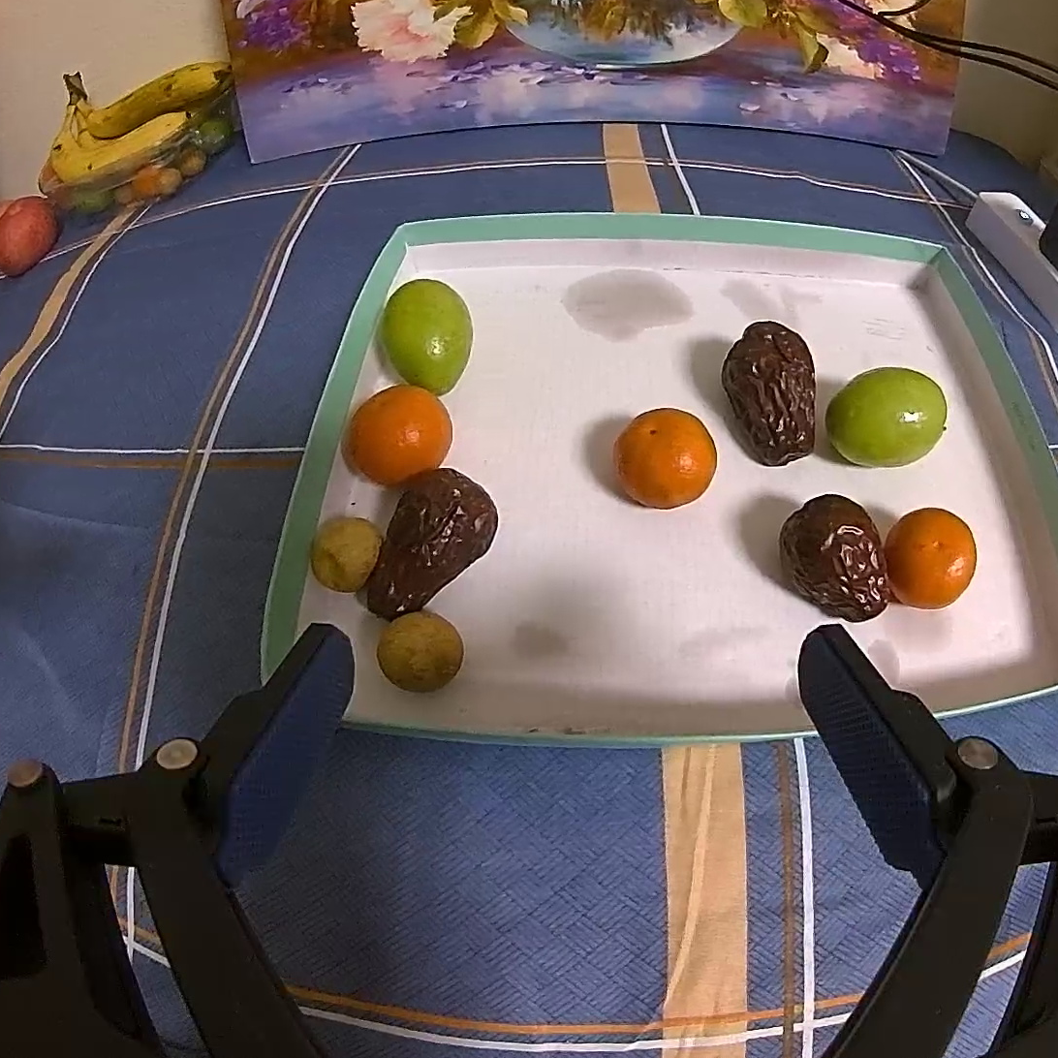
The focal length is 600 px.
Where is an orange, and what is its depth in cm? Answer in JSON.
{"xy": [663, 454], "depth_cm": 19.8}
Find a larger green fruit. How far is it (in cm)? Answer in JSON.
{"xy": [889, 416], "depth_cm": 19.8}
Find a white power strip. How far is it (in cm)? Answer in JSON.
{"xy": [1002, 223], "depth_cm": 30.1}
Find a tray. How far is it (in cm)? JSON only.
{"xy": [609, 621], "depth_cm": 19.4}
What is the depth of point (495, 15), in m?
0.334
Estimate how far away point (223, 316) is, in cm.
29.0
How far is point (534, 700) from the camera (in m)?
0.181
